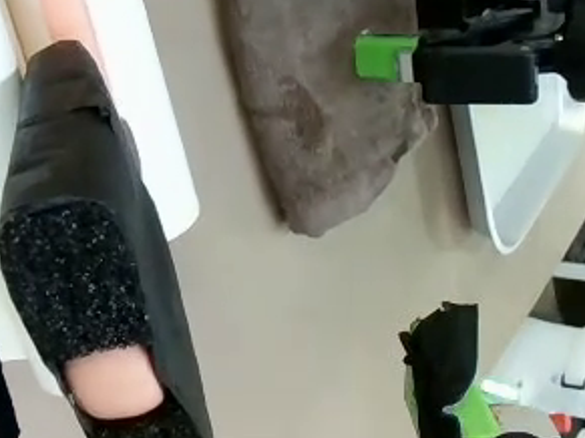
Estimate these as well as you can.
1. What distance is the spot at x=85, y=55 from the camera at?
I'd estimate 17 centimetres.
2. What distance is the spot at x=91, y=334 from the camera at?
I'd estimate 11 centimetres.
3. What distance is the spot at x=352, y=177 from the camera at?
I'd estimate 40 centimetres.
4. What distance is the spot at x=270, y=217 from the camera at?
I'd estimate 39 centimetres.
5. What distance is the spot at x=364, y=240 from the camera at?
I'd estimate 47 centimetres.
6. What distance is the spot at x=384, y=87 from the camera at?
I'd estimate 43 centimetres.
